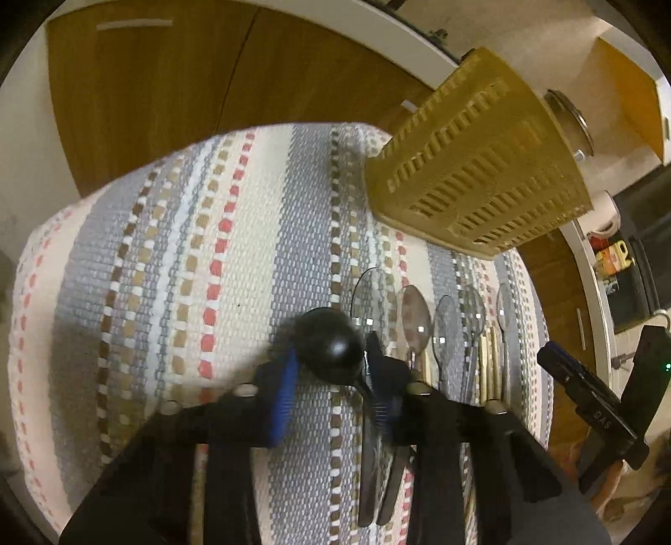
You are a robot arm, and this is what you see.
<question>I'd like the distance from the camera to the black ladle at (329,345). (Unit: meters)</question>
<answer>0.116 m, roughly.</answer>
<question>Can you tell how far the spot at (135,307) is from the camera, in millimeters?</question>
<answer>The spot at (135,307) sits about 99 mm away.</answer>
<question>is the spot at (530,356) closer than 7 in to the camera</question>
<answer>No.</answer>
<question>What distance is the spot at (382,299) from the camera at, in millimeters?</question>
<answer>169 mm from the camera.</answer>
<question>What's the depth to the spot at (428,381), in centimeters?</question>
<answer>Close to 16.5 cm.</answer>
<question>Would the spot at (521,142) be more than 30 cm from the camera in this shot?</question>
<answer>No.</answer>
